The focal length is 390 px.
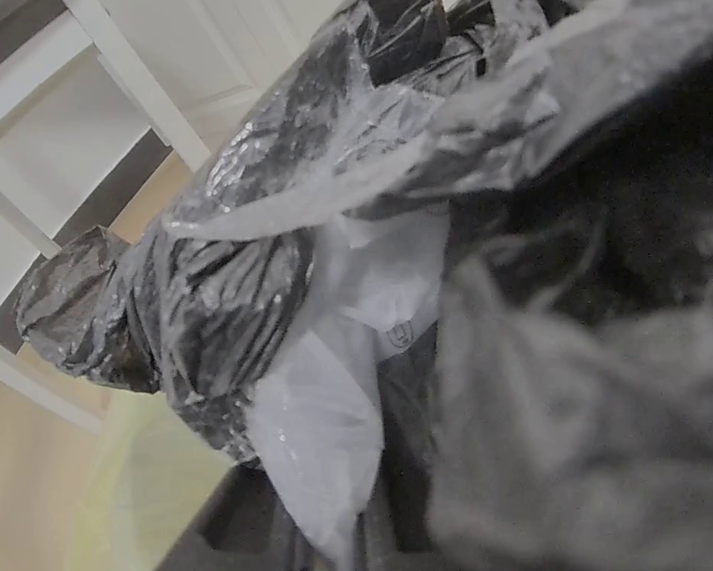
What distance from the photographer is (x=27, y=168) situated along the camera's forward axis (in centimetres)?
69.2

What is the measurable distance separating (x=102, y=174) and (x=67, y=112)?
0.179 meters

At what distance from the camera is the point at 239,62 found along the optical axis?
53.6cm

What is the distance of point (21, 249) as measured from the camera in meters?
0.707

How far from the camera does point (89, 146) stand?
2.608 feet

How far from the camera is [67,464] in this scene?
1.530 feet

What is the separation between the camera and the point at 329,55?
6.2 centimetres

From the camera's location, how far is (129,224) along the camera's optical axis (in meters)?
0.824

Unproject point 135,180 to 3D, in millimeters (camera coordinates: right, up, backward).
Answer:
(-575, 255, -908)

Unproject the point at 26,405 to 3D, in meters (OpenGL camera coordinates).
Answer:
(-0.591, -0.253, -0.587)

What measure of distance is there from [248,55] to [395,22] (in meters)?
0.572

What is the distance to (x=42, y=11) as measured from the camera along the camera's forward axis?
0.213 meters

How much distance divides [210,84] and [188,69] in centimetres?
4.9

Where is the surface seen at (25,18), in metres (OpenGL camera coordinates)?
(-0.272, 0.203, -0.206)

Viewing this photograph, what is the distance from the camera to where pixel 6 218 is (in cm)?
55.2
